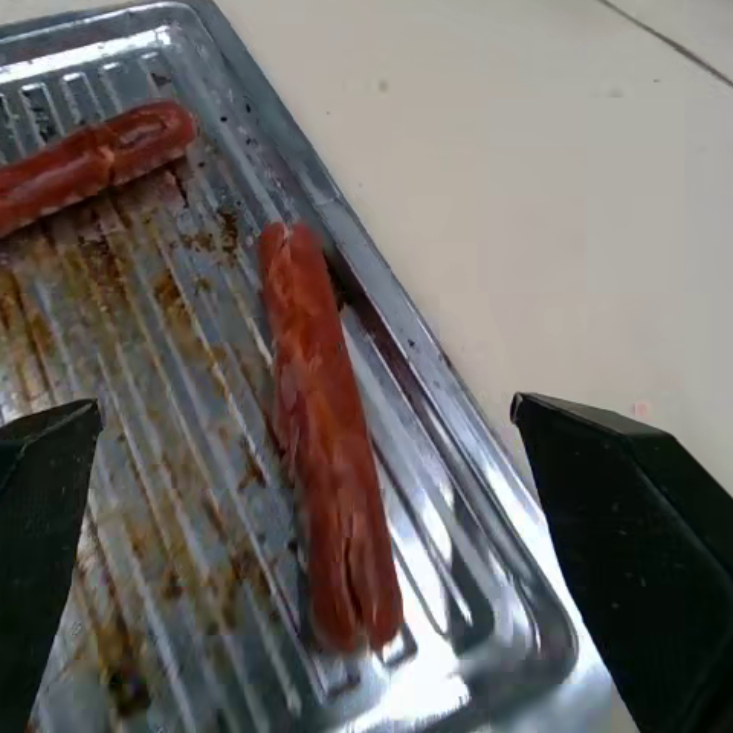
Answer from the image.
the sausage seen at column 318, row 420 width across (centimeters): 2.2
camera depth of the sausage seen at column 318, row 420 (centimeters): 14.3
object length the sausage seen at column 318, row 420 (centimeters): 11.2
